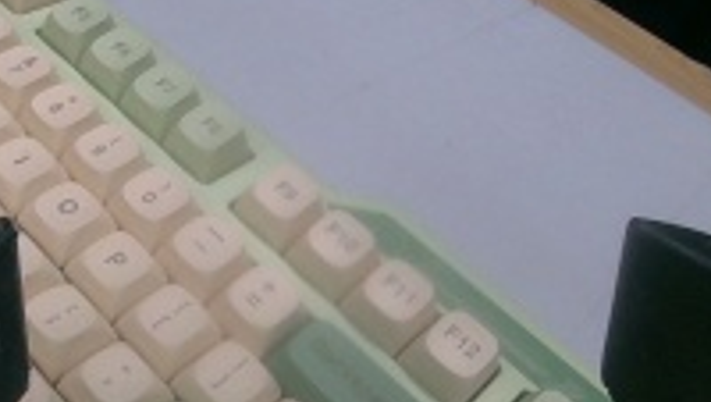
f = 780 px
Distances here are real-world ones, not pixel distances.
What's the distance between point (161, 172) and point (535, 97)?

20.8 cm

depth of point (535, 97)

35.1 cm

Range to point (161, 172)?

18.9 cm

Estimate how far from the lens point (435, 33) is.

36.5 cm

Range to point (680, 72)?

45.2 cm

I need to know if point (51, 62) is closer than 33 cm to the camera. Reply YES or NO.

YES

